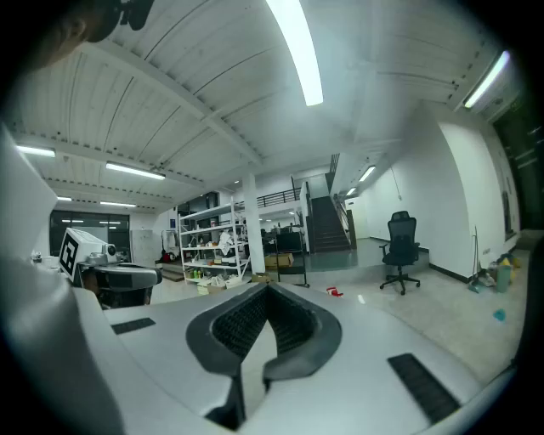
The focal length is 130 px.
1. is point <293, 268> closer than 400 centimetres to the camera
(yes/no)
Yes.
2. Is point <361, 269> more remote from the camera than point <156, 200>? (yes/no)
No.
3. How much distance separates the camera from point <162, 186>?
The camera is separated from point <162, 186> by 319 centimetres.
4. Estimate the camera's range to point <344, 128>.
From the lens, point <344, 128> is about 190 centimetres away.
